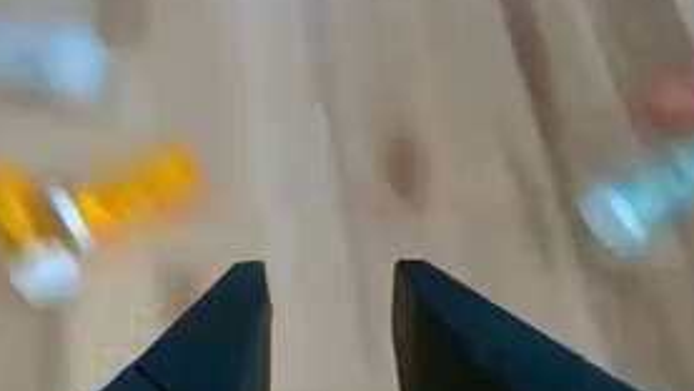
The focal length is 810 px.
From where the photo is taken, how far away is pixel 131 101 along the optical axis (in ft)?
1.290

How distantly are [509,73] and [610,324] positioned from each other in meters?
0.129

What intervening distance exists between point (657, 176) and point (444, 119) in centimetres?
9.6

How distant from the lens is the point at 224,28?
0.414 metres

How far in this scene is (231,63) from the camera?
0.404 m

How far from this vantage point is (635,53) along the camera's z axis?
0.408 metres

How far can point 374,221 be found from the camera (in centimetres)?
36.5

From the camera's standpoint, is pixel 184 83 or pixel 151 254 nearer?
pixel 151 254

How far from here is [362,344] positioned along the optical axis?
1.113 ft

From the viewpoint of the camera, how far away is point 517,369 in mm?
76

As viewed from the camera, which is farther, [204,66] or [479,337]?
[204,66]

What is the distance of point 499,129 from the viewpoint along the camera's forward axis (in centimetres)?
38.8

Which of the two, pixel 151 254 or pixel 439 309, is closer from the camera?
pixel 439 309

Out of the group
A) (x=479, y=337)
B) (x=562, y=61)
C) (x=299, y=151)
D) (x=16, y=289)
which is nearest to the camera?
(x=479, y=337)

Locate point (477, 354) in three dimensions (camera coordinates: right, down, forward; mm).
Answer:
(12, 15, 79)

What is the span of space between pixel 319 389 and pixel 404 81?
0.512ft

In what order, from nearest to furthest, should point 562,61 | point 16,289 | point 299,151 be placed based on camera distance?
point 16,289 < point 299,151 < point 562,61

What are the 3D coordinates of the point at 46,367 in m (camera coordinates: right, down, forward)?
(-0.126, 0.072, 0.331)

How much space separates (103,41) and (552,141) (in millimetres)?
229

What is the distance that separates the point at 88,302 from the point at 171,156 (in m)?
0.077

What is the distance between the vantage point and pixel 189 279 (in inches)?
13.81

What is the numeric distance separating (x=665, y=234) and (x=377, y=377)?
0.141 meters

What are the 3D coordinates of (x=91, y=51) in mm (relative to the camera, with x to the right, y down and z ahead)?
(-124, -70, 379)
